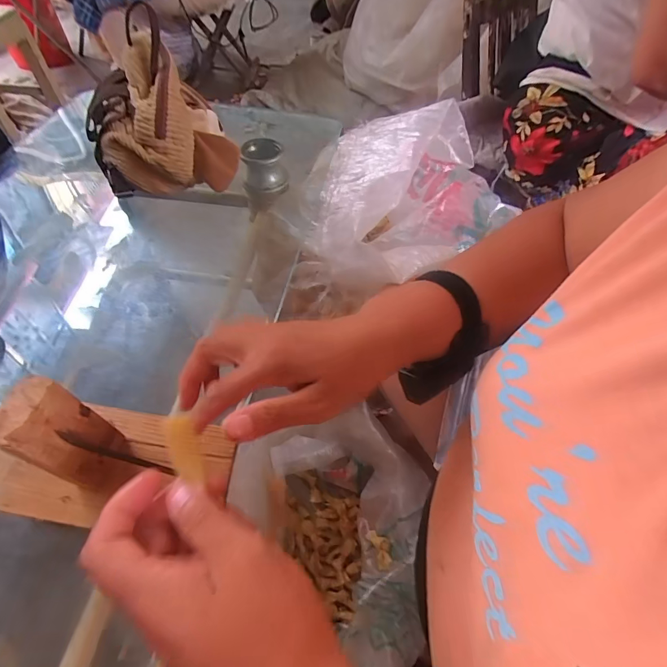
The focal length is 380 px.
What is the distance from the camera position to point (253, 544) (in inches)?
7.09

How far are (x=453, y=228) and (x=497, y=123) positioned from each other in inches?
26.05

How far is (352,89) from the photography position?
141.7 cm

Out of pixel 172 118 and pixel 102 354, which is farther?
pixel 172 118

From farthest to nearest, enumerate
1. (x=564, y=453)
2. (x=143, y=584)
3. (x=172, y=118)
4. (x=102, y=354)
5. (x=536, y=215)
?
(x=172, y=118) → (x=102, y=354) → (x=536, y=215) → (x=564, y=453) → (x=143, y=584)

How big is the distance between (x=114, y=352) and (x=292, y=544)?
1.541 ft

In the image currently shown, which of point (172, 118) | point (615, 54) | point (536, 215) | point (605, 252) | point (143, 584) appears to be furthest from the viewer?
point (615, 54)

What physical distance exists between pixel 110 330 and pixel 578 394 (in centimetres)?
41.2

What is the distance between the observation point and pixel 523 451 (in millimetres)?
215

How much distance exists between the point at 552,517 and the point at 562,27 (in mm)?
893

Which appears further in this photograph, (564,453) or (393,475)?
(393,475)

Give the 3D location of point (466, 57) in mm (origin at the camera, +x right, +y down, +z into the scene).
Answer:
(307, -638, 889)

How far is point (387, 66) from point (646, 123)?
0.917 m

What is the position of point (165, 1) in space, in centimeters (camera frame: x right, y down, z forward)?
(-55.0, -108.4, 125.7)

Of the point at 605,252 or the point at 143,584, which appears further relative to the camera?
the point at 605,252

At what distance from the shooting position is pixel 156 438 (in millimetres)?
307

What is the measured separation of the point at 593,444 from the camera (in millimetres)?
185

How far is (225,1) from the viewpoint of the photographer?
131.8 centimetres

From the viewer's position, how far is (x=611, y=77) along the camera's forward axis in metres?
0.663

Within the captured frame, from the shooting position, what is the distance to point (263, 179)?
605mm

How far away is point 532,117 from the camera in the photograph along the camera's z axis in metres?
0.769

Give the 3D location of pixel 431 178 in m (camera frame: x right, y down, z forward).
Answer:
(0.138, -0.217, 0.538)

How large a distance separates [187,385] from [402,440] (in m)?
0.450
